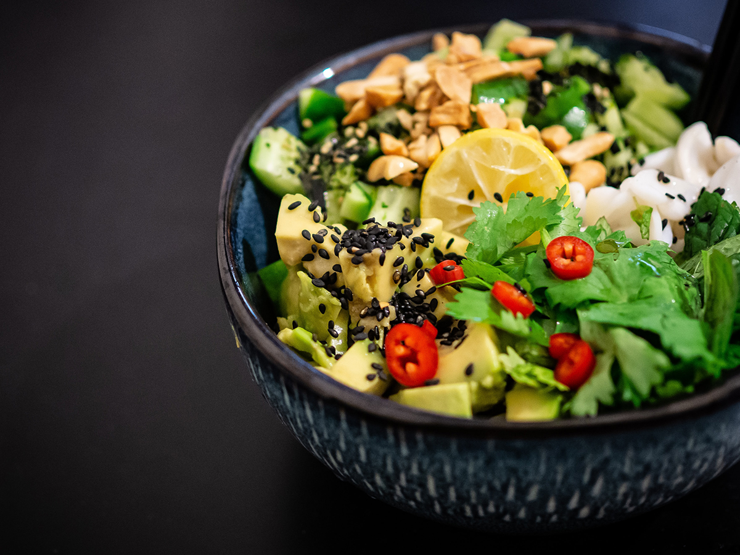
**Kindly provide the distance between the lemon slice seen at column 486, row 174 and the green vegetable piece seen at column 649, row 82. Give it in cm. Format: JSON**
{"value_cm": 10.5}

**The chopped nut seen at column 504, row 69 farther than the red chili slice seen at column 411, row 354 by, in cm? Format: JSON**
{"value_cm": 8.7}

**Tell me the distance from the viewpoint to the diced avocado seen at column 474, row 365. Give it in cm. Format: JSON**
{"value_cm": 23.4}

**For the green vegetable piece seen at column 649, row 82 and the lemon slice seen at column 486, row 174, whose distance to the camera is larger? Format: JSON**
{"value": "green vegetable piece"}

**Depth of the cilantro leaf seen at column 508, row 225 from the viewer, in cm? Format: JSON**
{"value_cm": 26.5}

**The spot at column 423, row 277 farther than the spot at column 414, row 436 by, in cm? Format: JSON**
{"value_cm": 5.3}

**Give the depth of the spot at column 66, row 370 relative to the camera. Give it in cm. Format: JSON**
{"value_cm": 32.1}

**What's the length of the vector from the red chili slice seen at column 411, row 354 to the diced avocado seen at column 474, row 365, in cm? Format: JSON**
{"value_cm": 1.9}

